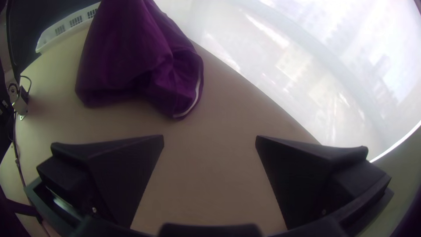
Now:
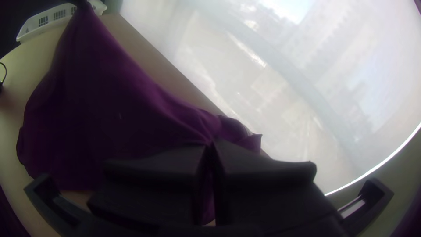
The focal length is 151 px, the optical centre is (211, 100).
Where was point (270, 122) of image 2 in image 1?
[298, 100]
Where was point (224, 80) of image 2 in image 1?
[249, 62]
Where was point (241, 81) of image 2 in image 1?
[266, 62]
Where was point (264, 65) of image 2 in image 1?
[287, 43]
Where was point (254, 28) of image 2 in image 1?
[272, 6]
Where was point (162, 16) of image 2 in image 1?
[179, 6]
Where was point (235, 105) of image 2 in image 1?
[262, 86]
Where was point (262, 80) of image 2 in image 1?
[287, 59]
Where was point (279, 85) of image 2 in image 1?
[304, 63]
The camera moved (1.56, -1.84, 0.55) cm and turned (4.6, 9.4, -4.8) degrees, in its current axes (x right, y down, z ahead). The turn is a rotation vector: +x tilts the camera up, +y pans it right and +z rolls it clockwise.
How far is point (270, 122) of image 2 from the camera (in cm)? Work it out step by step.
Match in image 1: (298, 100)
Lens distortion: too large to triangulate
Depth by eye ≈ 63.4 cm
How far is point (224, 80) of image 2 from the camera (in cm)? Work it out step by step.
Match in image 1: (249, 62)
Lens distortion: small
Corrected for the turn = (249, 62) rotated by (-4.6, -9.4, 4.8) degrees = (225, 78)
Parallax in y = 78 - 80 = -2 px, too small to triangulate
Depth by eye ≈ 69.1 cm
